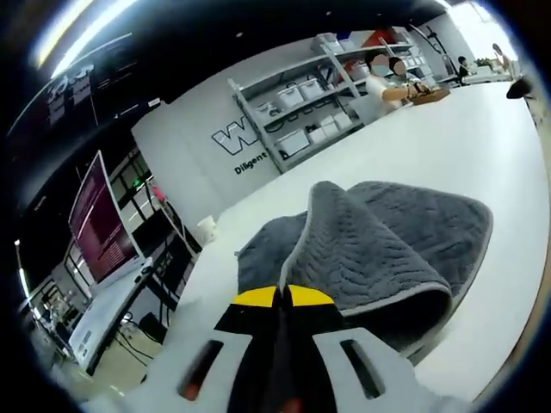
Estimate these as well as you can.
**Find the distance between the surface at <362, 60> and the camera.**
~2.47 m

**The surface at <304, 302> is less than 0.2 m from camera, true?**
Yep

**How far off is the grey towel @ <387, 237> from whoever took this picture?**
~0.17 m

